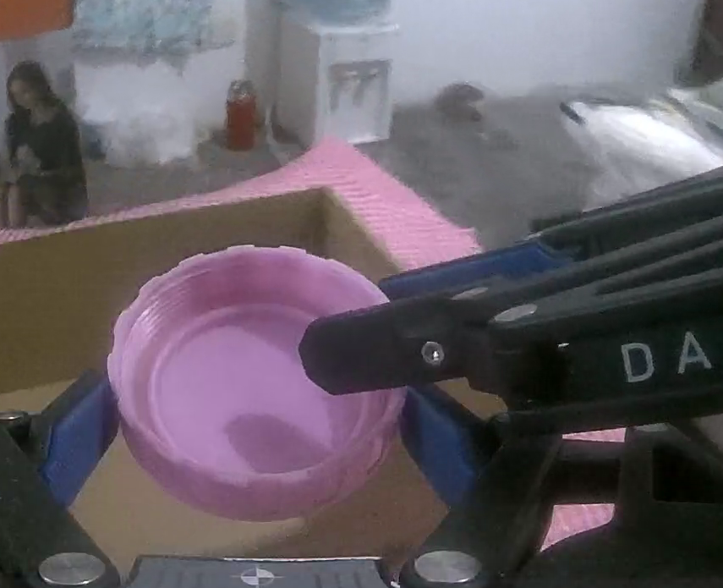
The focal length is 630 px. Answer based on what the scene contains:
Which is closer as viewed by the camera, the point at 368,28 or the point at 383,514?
the point at 383,514

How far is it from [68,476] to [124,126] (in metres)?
1.614

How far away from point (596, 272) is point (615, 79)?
271.9 centimetres

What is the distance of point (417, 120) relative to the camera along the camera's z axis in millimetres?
1942

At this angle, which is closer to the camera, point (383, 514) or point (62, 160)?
point (383, 514)

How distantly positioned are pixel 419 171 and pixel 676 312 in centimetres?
163.2

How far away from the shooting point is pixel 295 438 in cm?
14.5

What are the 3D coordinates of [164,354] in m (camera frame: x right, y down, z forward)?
(-0.048, 0.015, 0.151)

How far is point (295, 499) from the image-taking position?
0.432ft

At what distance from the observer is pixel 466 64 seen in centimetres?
202.9

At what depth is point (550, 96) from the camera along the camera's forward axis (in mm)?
2280

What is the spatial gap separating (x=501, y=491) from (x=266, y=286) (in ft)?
0.313

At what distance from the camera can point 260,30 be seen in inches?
64.11

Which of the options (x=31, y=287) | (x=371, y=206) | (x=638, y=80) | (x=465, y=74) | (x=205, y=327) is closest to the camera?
(x=205, y=327)

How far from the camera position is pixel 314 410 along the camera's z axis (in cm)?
15.0

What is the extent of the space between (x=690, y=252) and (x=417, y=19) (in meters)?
1.944

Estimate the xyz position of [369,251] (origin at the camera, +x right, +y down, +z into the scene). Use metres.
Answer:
(0.004, -0.023, 0.355)

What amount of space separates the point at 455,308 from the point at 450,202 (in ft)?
4.898

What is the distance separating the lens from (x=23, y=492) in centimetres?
7.4

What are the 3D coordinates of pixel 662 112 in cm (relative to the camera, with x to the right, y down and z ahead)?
(39.0, -21.7, 71.9)

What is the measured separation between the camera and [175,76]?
1588 mm

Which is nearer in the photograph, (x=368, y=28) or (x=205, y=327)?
(x=205, y=327)

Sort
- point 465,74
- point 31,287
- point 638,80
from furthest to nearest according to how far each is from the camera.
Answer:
point 638,80, point 465,74, point 31,287
